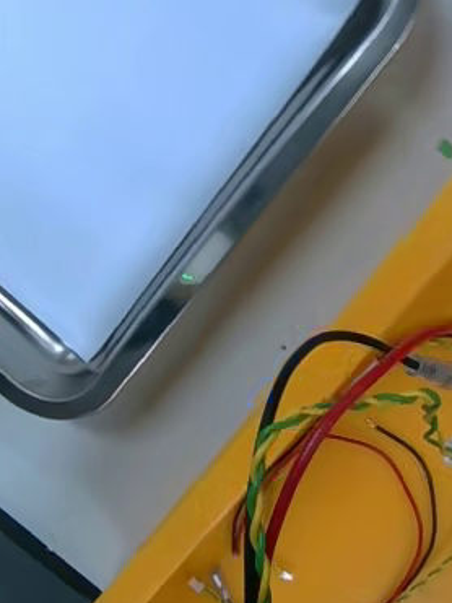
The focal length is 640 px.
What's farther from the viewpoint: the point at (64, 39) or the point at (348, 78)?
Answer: The point at (64, 39).
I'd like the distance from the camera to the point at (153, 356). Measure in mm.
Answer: 313 mm.
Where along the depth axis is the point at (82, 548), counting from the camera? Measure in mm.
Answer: 346 mm.
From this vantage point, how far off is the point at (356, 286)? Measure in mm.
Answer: 283 mm.
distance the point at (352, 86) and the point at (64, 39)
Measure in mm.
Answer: 132 mm.
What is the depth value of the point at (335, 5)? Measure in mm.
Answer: 257 mm.
